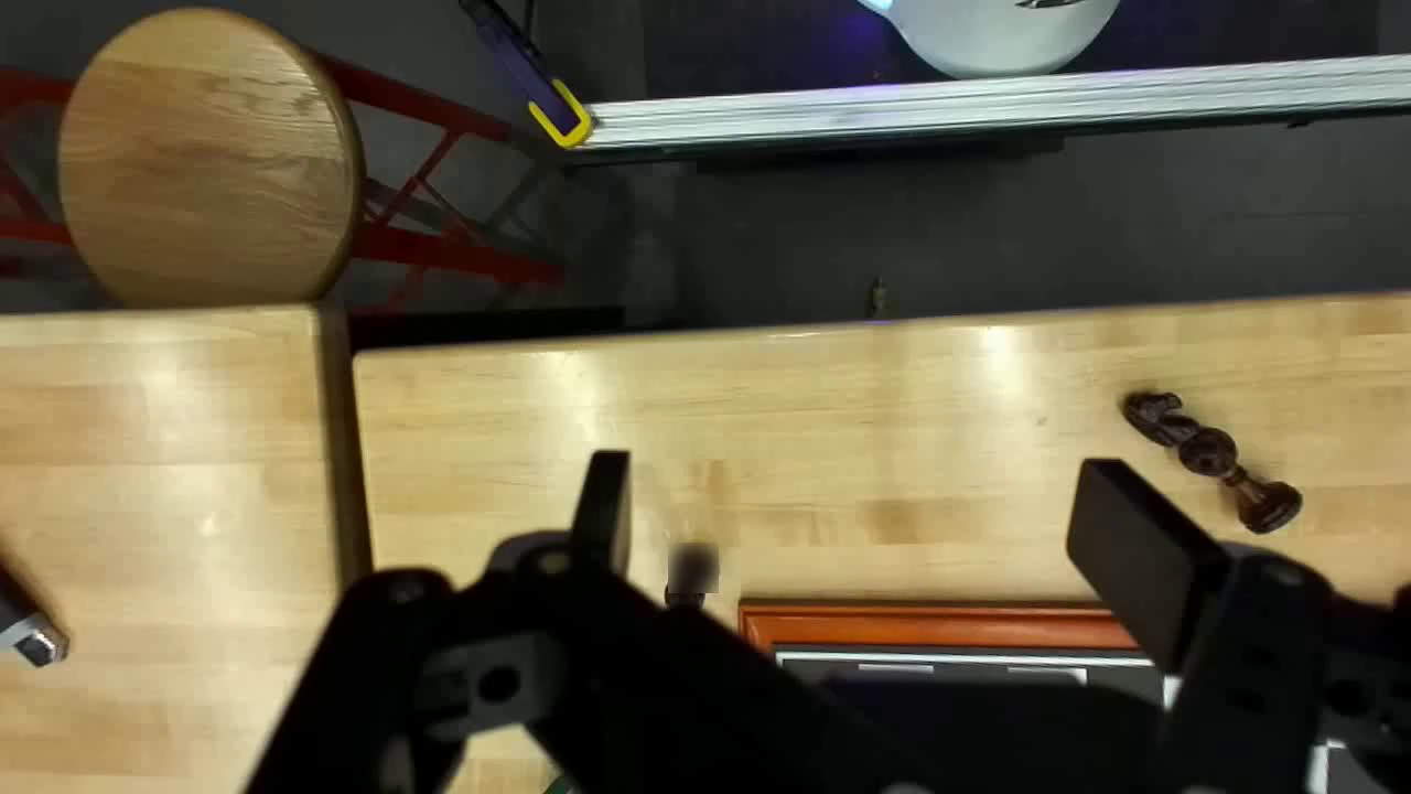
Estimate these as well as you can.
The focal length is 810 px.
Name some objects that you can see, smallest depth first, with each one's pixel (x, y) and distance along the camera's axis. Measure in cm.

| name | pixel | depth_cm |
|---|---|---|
| dark chess piece | [1205, 451] | 41.3 |
| round wooden stool | [207, 158] | 90.9 |

